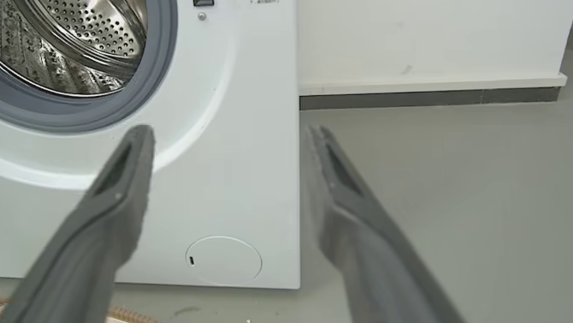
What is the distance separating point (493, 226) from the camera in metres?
0.846

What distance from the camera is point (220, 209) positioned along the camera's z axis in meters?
0.587

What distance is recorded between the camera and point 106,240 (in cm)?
8.1

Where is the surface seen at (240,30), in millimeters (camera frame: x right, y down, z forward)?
(-48, -137, 430)

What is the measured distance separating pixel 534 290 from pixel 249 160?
51.8cm

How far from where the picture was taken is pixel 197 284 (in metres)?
0.700

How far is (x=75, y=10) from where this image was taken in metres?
0.794

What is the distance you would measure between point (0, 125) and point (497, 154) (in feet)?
3.233

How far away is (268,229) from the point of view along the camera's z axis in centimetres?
61.0

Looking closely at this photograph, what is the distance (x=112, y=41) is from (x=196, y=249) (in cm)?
49.1

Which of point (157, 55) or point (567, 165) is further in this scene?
point (567, 165)

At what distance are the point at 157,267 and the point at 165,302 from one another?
2.98 inches

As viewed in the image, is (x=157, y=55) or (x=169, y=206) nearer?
(x=157, y=55)

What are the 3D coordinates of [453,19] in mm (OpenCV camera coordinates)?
(394, -340, 1040)

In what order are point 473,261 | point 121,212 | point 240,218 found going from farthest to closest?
point 473,261 > point 240,218 > point 121,212

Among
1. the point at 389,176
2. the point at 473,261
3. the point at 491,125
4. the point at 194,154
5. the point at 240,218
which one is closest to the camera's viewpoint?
the point at 194,154

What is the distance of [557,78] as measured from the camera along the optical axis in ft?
3.731

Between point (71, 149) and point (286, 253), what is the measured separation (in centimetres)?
34.1

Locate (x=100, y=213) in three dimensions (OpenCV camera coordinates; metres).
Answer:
(-0.038, 0.011, 0.082)

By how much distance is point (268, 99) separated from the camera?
0.480 meters

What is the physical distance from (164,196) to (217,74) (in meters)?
0.196

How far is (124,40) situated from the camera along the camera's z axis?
2.746ft
